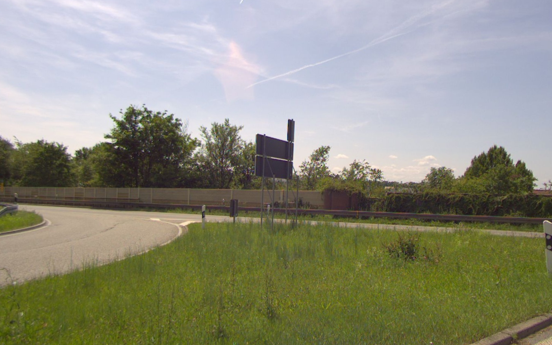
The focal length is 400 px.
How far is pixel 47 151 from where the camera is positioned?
56983 millimetres

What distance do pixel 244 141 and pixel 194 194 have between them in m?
14.4

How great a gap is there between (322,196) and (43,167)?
44192 mm

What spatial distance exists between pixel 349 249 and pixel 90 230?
9.90 m

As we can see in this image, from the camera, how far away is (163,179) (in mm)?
41173

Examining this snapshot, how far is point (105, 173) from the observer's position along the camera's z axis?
44077mm

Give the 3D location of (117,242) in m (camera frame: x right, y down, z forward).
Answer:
(-4.61, 1.96, 11.59)

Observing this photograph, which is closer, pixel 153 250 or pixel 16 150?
pixel 153 250

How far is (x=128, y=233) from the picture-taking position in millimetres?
13707

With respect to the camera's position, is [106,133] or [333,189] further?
[106,133]

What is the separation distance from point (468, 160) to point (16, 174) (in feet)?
227

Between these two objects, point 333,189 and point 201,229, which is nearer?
point 201,229

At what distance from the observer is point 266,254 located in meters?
8.91

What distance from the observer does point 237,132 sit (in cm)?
4500

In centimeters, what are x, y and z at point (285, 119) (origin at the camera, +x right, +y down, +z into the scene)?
(41, -221, 1747)

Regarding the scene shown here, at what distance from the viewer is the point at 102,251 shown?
9.98m

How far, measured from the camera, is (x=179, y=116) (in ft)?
145

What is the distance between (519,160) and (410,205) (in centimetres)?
2569

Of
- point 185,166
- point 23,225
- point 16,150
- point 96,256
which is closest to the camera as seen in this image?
point 96,256

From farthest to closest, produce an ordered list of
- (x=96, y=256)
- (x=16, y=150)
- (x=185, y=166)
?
(x=16, y=150) > (x=185, y=166) > (x=96, y=256)

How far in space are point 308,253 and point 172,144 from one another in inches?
1442

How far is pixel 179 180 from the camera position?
44.7 m

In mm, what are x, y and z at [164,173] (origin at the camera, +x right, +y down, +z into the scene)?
(-11623, 97, 41634)
